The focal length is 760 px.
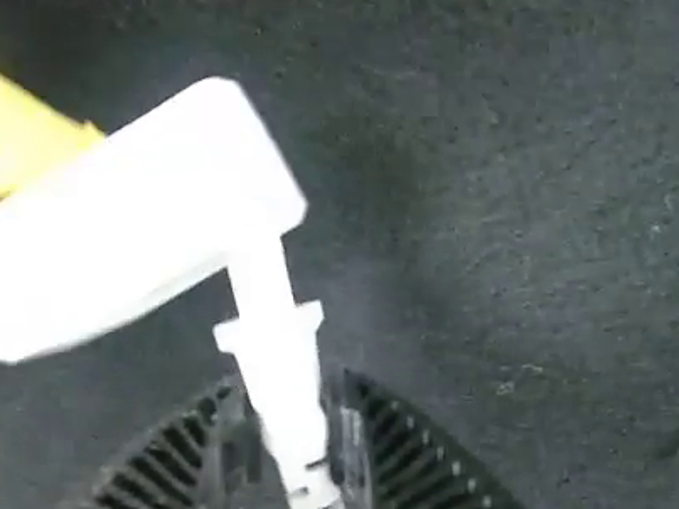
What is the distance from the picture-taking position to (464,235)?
0.167 metres

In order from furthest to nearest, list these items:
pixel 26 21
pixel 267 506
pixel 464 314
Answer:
pixel 267 506 → pixel 464 314 → pixel 26 21

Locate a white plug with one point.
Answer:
[130,248]

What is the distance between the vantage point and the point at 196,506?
0.099 meters

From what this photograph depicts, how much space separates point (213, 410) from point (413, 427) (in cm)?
3.2

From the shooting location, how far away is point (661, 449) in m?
0.188

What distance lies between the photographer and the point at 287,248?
0.558 ft

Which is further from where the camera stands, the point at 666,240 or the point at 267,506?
the point at 267,506

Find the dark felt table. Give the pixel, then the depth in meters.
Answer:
(617, 155), 0.158 meters

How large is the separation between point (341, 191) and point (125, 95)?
0.158ft

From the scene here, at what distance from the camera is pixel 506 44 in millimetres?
150

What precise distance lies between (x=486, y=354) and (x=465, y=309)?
0.53 inches

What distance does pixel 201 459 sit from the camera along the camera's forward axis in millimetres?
107

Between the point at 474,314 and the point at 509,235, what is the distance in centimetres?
2.1

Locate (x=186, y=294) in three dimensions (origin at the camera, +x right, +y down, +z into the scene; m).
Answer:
(-0.035, 0.009, 0.176)

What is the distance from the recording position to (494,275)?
0.170 m

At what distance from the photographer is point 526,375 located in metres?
0.181

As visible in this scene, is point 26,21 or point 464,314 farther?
point 464,314

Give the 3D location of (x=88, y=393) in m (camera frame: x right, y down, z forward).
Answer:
(-0.063, 0.035, 0.189)
